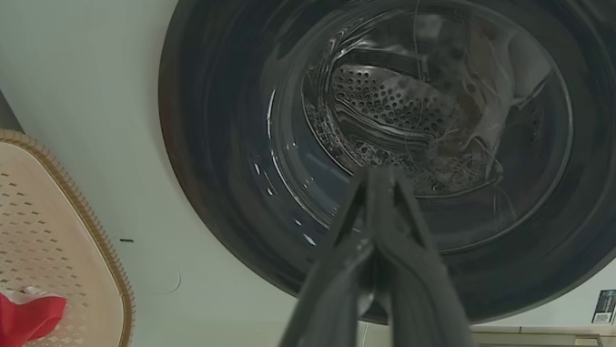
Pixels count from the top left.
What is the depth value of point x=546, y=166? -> 16.4in.
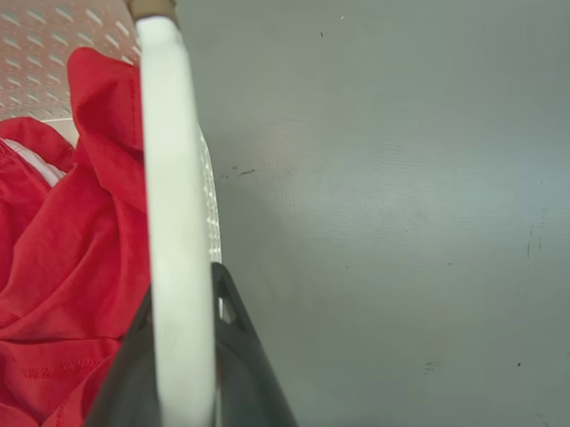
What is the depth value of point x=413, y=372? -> 8.1in.
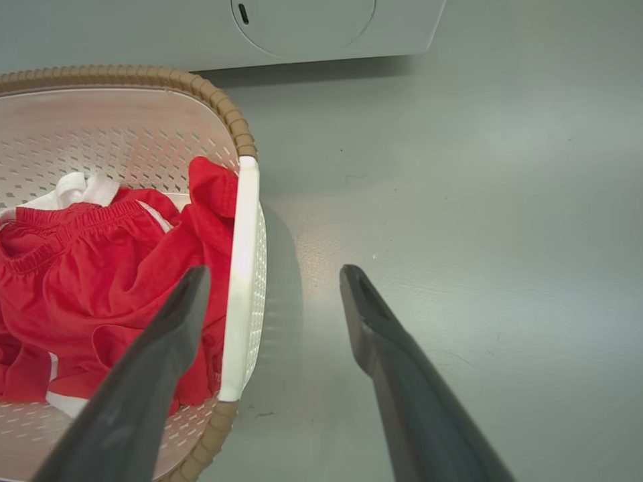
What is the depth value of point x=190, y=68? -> 12.0in.
